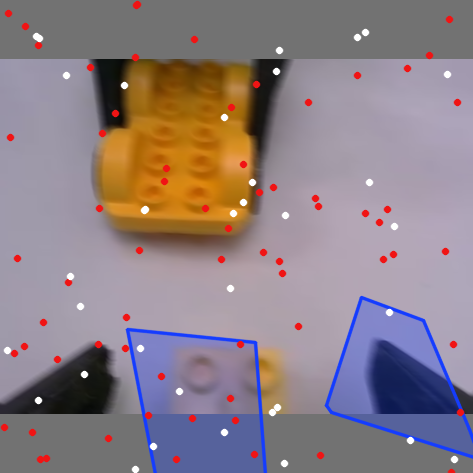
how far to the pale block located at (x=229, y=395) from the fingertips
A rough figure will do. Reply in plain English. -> Distance from the fingertips to the pale block located at (x=229, y=395): 1 cm.
